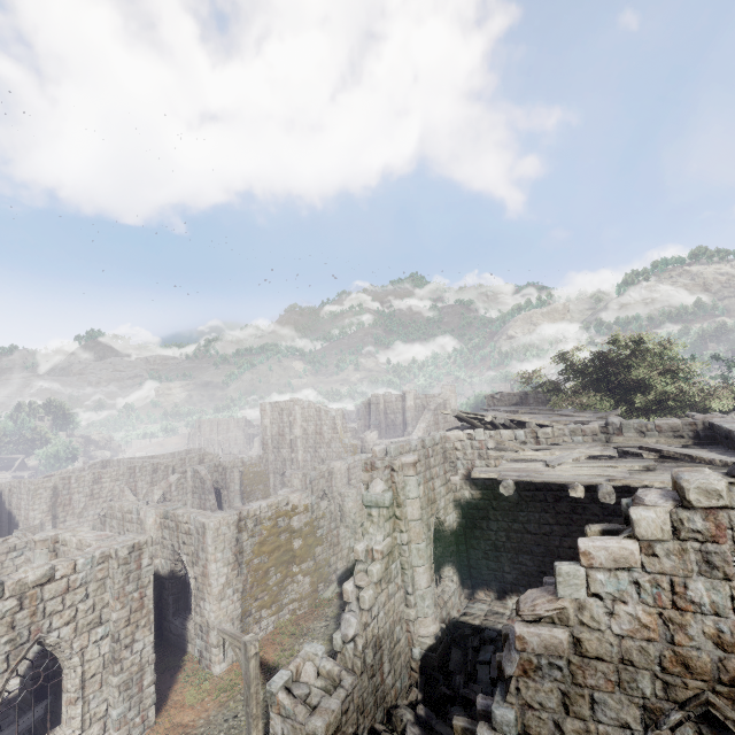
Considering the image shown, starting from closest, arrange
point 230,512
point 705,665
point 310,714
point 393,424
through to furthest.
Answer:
1. point 705,665
2. point 310,714
3. point 230,512
4. point 393,424

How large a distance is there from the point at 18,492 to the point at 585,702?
1590 inches

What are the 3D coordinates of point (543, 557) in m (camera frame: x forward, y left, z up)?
(14.38, -6.90, -7.43)

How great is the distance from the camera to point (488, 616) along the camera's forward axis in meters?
14.1

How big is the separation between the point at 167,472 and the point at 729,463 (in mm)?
40897

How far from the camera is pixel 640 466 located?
30.5ft

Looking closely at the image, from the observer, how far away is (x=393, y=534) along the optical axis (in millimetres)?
10945

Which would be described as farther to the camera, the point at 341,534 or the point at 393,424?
the point at 393,424

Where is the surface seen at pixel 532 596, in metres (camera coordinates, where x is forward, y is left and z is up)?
(5.79, -2.59, -3.61)

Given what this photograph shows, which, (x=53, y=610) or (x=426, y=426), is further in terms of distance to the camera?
(x=426, y=426)

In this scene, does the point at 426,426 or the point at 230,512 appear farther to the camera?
the point at 426,426

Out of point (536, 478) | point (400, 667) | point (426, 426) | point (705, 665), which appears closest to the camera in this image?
point (705, 665)

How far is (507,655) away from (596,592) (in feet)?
6.11

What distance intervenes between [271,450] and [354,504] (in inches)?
868

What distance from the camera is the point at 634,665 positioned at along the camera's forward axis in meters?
5.00

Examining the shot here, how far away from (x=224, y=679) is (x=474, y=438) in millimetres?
14085

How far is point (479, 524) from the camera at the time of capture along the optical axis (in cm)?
1567

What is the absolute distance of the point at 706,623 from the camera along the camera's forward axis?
468 centimetres

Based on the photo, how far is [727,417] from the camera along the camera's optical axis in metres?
12.3

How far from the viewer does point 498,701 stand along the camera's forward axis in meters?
5.81

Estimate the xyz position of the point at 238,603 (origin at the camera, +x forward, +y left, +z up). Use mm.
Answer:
(16141, 5674, -10365)

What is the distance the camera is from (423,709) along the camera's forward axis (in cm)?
915

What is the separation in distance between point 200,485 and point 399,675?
28.8m
